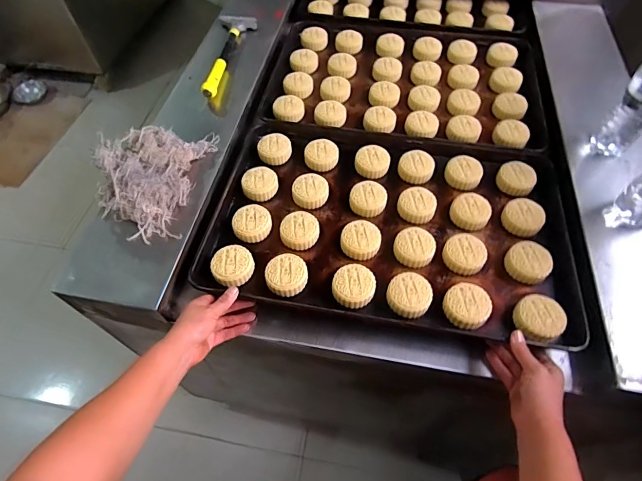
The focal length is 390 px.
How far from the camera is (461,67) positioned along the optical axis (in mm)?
904

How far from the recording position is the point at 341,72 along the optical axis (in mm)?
923

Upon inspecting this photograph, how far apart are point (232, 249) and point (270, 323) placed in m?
0.135

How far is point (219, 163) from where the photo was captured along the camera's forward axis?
751 mm

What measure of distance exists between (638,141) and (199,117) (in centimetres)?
88.0

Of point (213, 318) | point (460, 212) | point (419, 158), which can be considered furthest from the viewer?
point (419, 158)

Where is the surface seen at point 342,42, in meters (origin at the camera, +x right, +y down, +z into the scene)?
(0.054, -0.503, 0.990)

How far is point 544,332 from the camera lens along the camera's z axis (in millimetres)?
551

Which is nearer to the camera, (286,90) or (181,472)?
(286,90)

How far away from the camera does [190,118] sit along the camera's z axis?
0.899 metres

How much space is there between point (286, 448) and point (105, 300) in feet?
3.109

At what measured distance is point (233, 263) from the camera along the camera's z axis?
0.618 meters

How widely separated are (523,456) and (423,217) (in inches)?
14.93

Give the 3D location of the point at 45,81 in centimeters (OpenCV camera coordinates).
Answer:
(-164.2, -94.8, 232.2)

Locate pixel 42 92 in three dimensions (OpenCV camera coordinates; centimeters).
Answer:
(-164.1, -87.2, 229.7)

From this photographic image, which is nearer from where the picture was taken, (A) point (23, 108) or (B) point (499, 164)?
(B) point (499, 164)

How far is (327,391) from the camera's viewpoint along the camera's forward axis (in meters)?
1.306

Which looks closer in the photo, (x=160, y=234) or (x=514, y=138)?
(x=160, y=234)

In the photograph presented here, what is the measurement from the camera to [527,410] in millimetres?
481

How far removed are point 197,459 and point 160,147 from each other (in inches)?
42.79

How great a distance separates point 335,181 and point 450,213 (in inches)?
8.70

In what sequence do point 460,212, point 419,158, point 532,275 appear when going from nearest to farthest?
point 532,275 < point 460,212 < point 419,158

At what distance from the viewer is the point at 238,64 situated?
913mm
